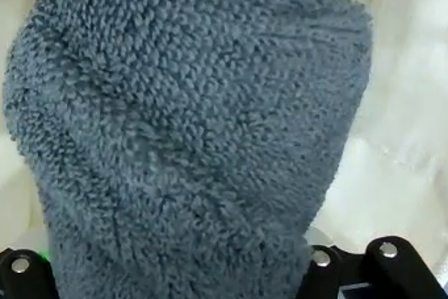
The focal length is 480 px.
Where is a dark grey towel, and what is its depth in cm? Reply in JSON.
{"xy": [189, 59], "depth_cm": 8.1}
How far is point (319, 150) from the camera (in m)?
0.088
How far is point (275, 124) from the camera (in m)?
0.083
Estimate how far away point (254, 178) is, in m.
0.084
